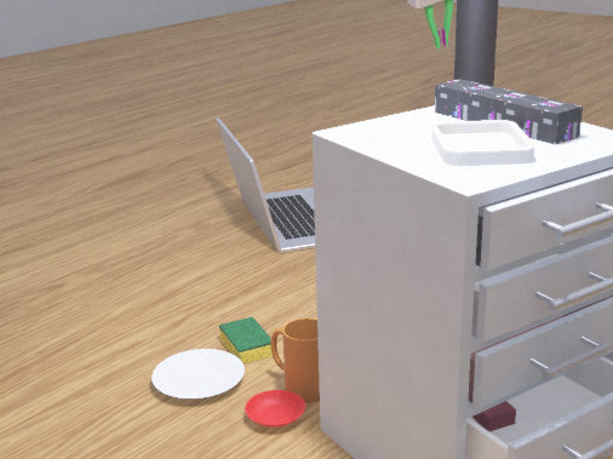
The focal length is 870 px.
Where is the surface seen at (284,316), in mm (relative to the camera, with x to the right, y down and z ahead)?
(-43, 166, 1651)

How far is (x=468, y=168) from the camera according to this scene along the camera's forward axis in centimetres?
98.9

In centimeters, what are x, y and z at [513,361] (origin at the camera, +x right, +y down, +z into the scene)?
(24.4, 15.6, 102.2)

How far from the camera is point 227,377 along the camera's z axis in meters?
1.449

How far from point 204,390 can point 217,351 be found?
10.1cm

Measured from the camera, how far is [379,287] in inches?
42.86

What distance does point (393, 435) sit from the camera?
45.09 inches

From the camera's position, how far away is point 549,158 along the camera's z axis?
1016 millimetres

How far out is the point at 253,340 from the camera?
4.948 feet

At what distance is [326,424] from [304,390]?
9.0 cm

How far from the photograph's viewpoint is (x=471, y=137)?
1.090 m

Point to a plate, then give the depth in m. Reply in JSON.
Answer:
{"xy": [198, 373], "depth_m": 1.466}

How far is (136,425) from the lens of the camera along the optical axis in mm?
1340

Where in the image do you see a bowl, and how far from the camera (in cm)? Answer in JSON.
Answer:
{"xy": [275, 408], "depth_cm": 136.4}

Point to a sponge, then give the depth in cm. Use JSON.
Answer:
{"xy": [246, 339], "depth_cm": 151.3}

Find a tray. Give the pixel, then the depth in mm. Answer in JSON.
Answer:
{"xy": [481, 138], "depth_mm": 1084}

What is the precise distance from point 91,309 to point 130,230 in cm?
39.7

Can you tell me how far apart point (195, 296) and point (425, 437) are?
2.520 ft
